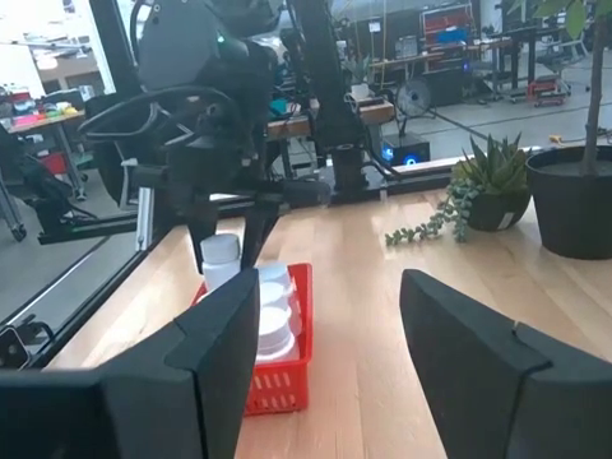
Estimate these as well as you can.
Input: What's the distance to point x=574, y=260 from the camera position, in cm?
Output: 45.2 centimetres.
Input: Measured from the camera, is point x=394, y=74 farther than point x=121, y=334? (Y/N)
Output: Y.
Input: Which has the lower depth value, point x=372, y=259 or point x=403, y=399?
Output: Point x=403, y=399.
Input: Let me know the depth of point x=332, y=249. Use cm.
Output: 57.8 centimetres.
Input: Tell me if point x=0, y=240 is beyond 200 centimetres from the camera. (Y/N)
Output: Y.
